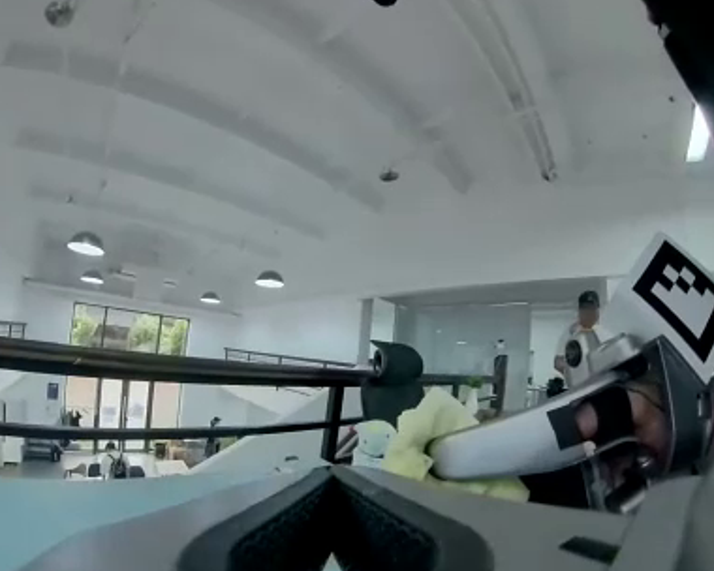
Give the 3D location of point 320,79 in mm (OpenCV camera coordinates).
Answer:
(-240, -2121, 2648)

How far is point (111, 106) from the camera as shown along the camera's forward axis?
7.147ft

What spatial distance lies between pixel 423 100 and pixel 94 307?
6.90 meters

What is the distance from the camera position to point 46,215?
315.0 centimetres

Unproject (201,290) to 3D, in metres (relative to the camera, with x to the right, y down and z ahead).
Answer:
(-3.648, 0.033, 6.018)

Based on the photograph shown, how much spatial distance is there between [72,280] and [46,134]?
143.75 inches

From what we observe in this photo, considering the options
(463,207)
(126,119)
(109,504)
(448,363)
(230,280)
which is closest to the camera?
(109,504)

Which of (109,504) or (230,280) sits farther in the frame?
(230,280)

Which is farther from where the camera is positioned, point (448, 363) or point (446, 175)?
point (448, 363)

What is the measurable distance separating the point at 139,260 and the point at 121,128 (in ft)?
11.46

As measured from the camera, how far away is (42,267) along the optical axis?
3481mm

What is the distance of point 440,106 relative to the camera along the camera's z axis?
9.717ft

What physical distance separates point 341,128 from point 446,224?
205.7 cm

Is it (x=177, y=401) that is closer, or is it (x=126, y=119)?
(x=126, y=119)

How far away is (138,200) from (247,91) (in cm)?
283.3

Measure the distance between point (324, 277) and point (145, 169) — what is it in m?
3.80

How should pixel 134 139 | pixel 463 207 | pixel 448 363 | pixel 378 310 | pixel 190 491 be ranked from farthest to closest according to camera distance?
1. pixel 378 310
2. pixel 448 363
3. pixel 463 207
4. pixel 134 139
5. pixel 190 491

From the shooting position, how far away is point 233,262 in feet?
20.64

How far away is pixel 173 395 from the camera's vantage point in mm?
4832

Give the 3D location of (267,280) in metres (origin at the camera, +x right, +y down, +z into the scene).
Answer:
(-1.614, -0.114, 5.007)

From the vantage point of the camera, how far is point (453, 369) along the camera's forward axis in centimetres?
474.0

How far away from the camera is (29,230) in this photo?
116.51 inches

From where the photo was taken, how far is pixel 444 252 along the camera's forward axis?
14.231 ft
